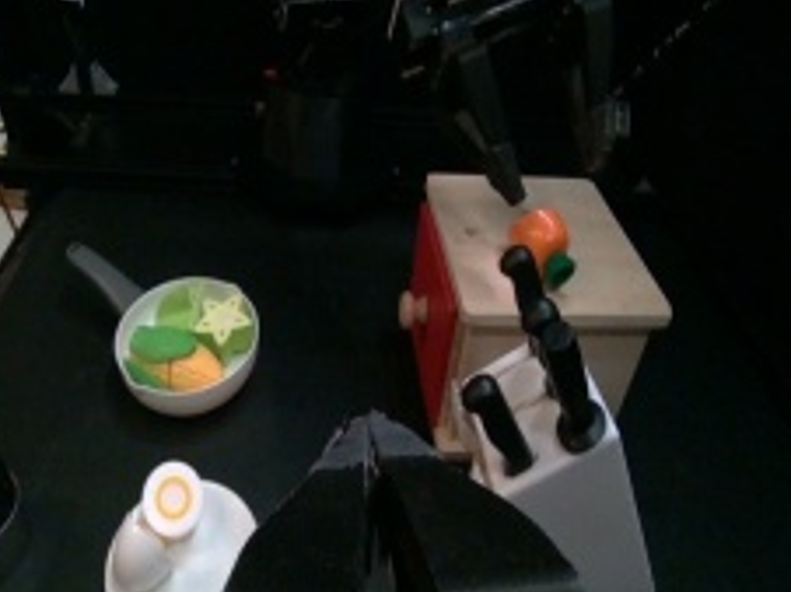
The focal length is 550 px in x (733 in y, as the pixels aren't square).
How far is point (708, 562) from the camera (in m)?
0.434
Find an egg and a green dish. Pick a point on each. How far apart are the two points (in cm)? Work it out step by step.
Egg: pixel (169, 534), depth ≈ 35.7 cm
Green dish: pixel (187, 338), depth ≈ 50.2 cm
Offset in the image plane ≈ 10.7 cm
Depth offset = 50.2 − 35.7 = 14.5 cm
Straight-line distance = √(offset in the image plane² + depth offset²) = √(10.7² + 14.5²) = 18.0 cm
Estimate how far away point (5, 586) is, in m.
0.381
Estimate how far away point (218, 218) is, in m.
0.692
